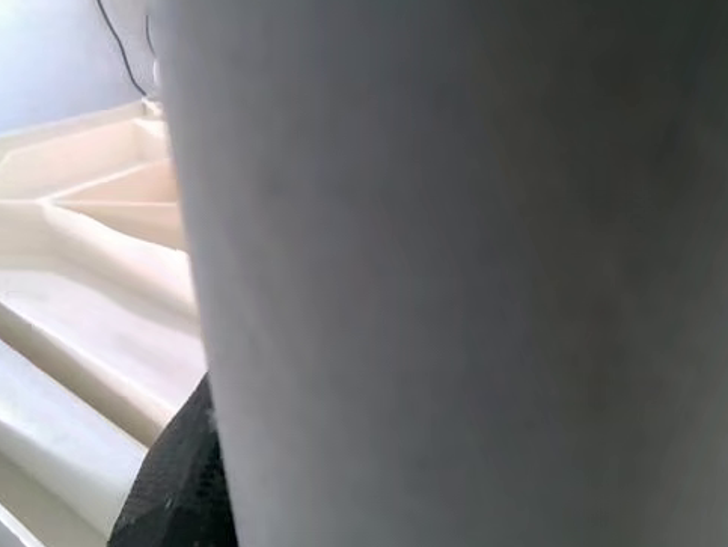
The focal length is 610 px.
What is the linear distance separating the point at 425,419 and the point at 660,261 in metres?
0.025

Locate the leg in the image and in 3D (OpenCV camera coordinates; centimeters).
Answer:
(492, 237), at (1.1, -0.3, 5.2)

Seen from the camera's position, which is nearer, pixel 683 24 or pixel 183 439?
pixel 683 24

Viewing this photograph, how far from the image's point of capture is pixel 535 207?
0.051m

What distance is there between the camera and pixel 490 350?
0.181 ft

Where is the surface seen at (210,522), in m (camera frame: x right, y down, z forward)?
(-0.016, 0.025, 0.064)

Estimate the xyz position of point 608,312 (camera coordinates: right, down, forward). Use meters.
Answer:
(0.021, 0.003, 0.053)

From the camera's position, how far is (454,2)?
49 millimetres

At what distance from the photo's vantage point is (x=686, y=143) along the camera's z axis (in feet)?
0.164

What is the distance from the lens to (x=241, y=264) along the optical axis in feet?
0.194

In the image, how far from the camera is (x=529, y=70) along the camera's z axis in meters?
0.048

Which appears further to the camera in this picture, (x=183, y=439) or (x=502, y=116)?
(x=183, y=439)

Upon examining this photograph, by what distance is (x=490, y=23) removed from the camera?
49 mm

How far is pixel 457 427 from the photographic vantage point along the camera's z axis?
0.057 metres

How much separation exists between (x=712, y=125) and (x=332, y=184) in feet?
0.107

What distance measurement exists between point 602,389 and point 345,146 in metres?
0.032

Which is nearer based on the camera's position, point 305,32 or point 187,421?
point 305,32

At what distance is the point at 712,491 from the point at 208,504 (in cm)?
5.1
